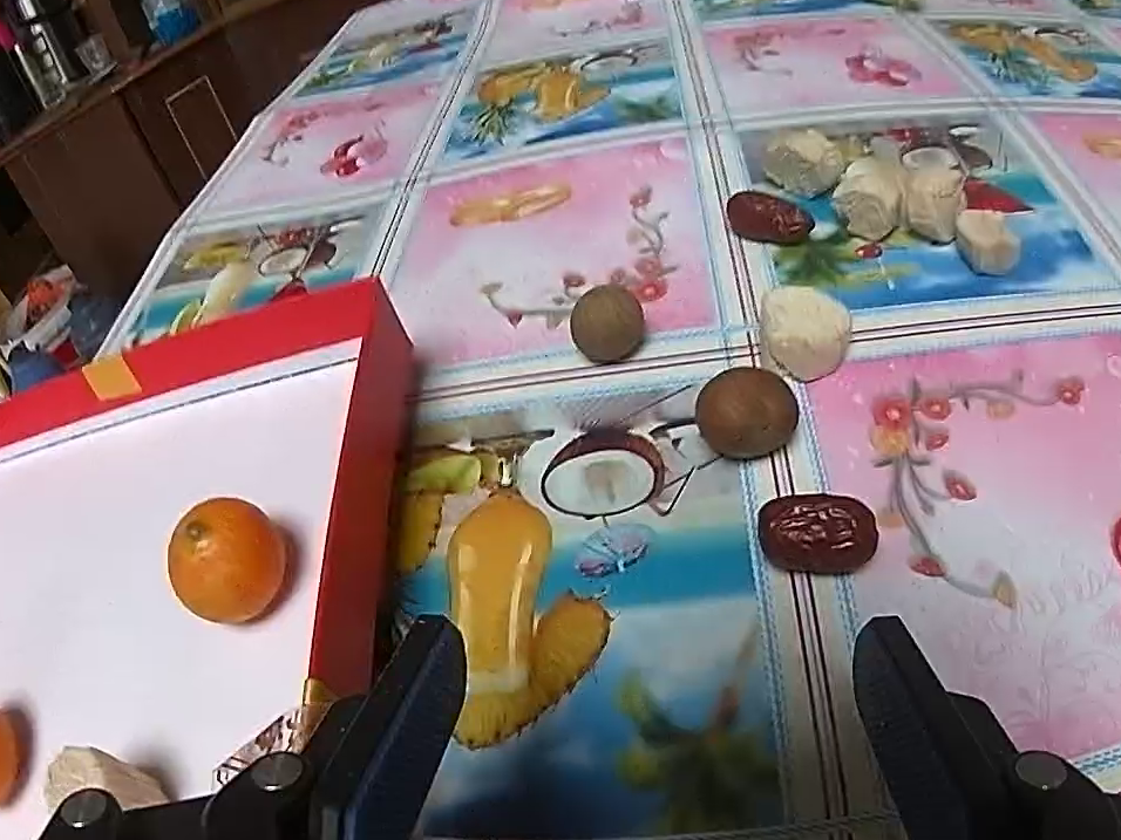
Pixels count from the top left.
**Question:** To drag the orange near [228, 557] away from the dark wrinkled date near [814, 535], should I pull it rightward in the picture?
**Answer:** no

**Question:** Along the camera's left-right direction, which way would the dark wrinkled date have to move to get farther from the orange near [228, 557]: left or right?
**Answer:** right

